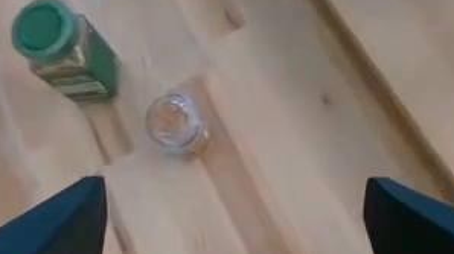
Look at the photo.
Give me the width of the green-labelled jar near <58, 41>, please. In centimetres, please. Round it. 5 centimetres.
